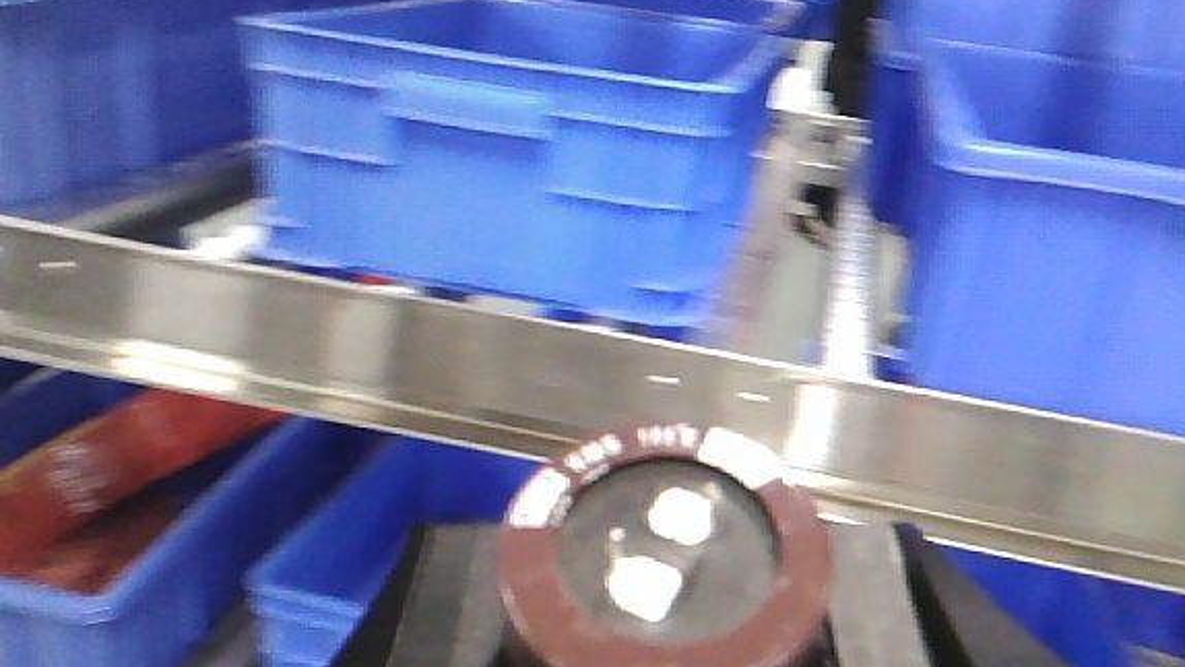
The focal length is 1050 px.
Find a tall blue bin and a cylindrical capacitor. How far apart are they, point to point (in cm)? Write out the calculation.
Tall blue bin: pixel (548, 151), depth ≈ 65.6 cm
Cylindrical capacitor: pixel (667, 558), depth ≈ 10.0 cm
Offset in the image plane ≈ 14.6 cm
Depth offset = 65.6 − 10.0 = 55.6 cm
Distance = √(offset in the image plane² + depth offset²) = √(14.6² + 55.6²) = 57.5 cm
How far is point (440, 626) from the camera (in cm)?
9.6
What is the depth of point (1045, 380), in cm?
62.4
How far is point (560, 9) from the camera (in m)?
1.010
